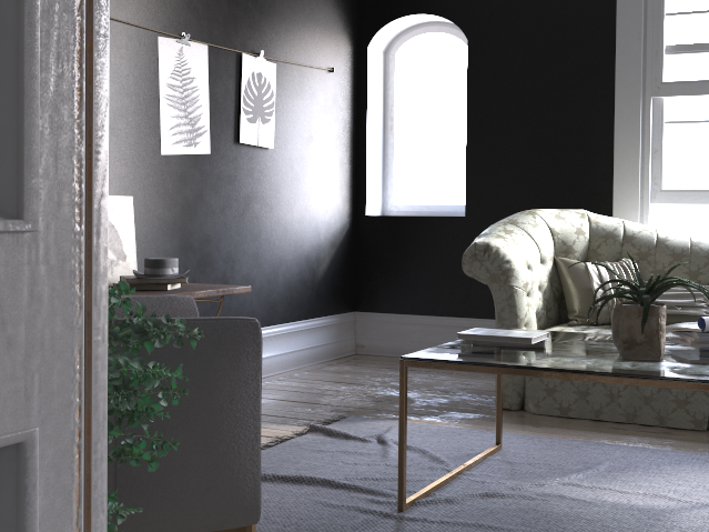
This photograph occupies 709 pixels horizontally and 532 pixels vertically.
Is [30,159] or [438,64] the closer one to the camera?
[30,159]

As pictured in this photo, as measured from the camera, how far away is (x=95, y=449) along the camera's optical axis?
86 cm

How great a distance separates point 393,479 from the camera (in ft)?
13.1

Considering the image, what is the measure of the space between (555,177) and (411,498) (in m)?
3.85

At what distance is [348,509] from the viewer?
141 inches

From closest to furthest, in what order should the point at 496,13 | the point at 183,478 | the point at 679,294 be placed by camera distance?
1. the point at 183,478
2. the point at 679,294
3. the point at 496,13

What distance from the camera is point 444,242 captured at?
7.38 metres

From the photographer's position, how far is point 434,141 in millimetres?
7752

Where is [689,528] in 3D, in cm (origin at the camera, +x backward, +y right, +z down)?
(-336, 116, 90)

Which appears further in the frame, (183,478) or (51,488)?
(183,478)

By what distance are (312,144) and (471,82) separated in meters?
1.27

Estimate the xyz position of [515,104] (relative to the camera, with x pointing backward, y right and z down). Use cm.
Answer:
(-708, 117, -117)

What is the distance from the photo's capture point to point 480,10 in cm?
717

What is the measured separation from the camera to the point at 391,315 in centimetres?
760

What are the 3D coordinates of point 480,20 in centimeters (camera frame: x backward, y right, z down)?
(-717, 93, -181)

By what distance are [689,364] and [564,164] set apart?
3732 millimetres

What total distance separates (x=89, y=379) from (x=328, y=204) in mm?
6496

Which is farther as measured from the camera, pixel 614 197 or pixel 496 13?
pixel 496 13

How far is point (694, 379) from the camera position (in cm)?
307

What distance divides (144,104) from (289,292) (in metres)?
1.91

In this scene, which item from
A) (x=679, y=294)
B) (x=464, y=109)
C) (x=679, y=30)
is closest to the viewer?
(x=679, y=294)

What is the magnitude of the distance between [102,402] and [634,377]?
2.55m

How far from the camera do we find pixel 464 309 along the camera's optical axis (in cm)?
733
